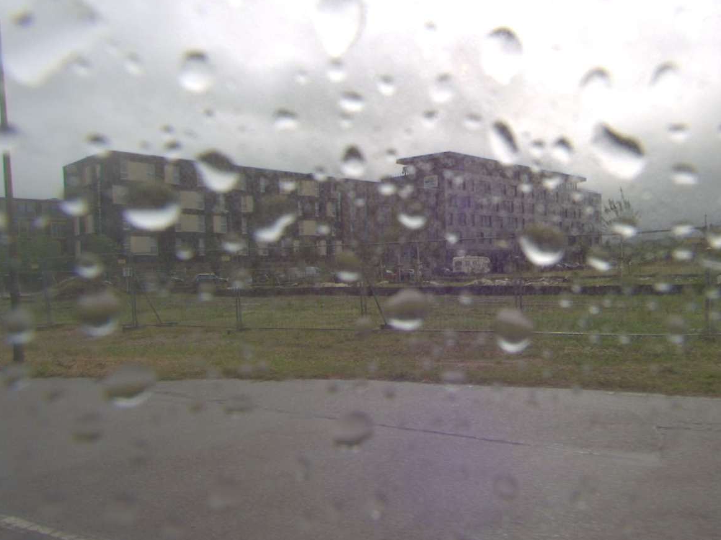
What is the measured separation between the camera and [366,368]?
8546 mm

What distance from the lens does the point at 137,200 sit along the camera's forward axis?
270ft

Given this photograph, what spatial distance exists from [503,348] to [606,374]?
345cm

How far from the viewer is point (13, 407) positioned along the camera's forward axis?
25.2 feet

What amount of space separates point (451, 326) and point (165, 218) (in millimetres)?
75453

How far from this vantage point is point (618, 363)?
7.87 m

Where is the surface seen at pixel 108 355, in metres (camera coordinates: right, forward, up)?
(-4.40, 11.59, -1.48)

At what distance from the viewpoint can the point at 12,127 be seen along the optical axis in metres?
10.9

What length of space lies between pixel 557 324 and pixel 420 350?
154 inches

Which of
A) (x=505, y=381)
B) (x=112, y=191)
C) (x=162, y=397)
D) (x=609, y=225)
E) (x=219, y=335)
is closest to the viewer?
(x=505, y=381)

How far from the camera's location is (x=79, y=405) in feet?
24.6

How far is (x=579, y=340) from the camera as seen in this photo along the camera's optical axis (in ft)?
35.7

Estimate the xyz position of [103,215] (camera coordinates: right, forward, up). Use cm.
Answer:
(-3150, 8207, 640)

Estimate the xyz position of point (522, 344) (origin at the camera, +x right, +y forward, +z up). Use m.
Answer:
(2.98, 10.87, -1.31)

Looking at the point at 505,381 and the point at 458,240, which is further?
the point at 458,240

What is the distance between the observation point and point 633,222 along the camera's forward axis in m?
34.4

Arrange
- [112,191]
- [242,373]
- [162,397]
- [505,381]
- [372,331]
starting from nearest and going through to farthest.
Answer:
1. [505,381]
2. [162,397]
3. [242,373]
4. [372,331]
5. [112,191]

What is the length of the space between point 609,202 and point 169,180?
63.6 m

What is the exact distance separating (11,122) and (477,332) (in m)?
8.97

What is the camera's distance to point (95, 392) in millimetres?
8236

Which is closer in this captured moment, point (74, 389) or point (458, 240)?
point (74, 389)

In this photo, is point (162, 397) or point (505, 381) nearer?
point (505, 381)

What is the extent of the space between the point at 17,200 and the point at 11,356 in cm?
264
